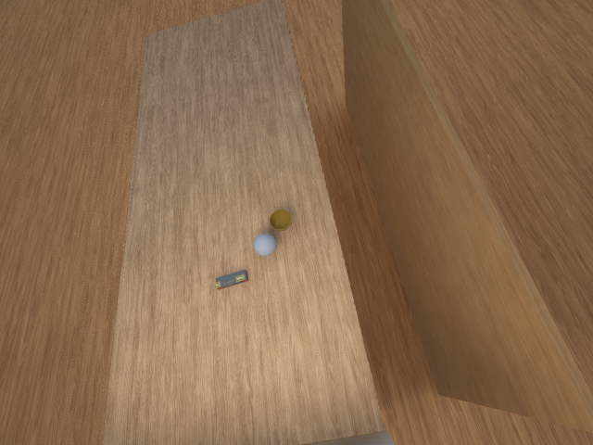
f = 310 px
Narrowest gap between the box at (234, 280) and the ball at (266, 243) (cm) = 5.8 cm
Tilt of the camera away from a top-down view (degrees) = 28°
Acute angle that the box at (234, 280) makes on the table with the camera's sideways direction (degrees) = 14°
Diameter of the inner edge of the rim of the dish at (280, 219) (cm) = 6.7 cm
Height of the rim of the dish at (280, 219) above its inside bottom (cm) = 2.7 cm
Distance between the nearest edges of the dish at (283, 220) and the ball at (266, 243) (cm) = 2.3 cm
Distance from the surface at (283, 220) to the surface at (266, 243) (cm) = 12.2 cm
